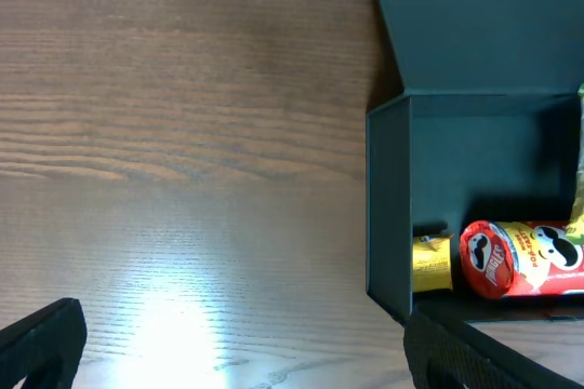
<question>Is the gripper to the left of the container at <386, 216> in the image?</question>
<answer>Yep</answer>
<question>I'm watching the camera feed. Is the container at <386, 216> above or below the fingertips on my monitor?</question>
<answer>Above</answer>
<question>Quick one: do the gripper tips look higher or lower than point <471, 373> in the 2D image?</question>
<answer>Higher</answer>
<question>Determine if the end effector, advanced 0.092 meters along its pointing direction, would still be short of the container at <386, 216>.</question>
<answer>Yep</answer>
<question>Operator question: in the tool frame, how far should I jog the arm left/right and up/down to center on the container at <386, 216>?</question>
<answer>0.127 meters right / 0.081 meters down</answer>
